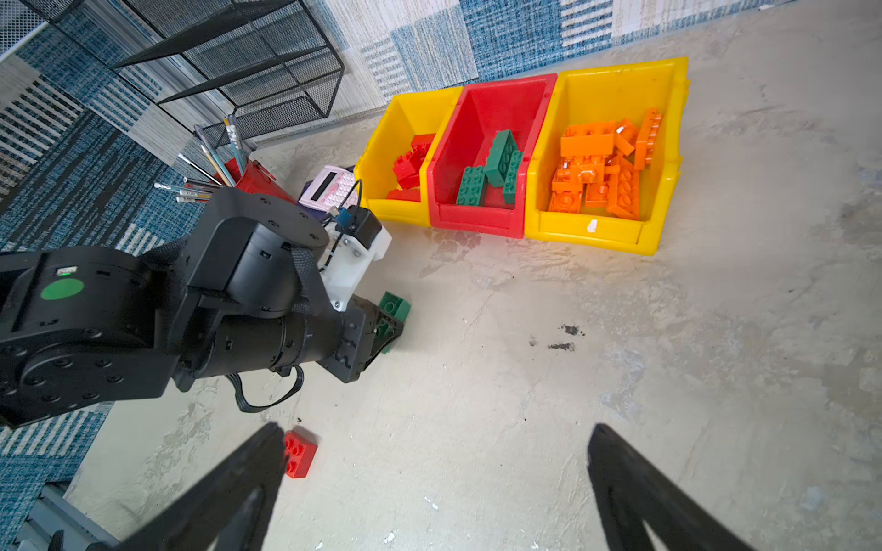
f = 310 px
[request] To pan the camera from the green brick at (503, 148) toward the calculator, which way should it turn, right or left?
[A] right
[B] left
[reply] [B] left
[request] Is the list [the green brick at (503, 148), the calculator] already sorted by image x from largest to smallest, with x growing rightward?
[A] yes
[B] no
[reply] [A] yes
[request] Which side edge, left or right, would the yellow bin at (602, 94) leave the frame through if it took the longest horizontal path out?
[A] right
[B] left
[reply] [B] left
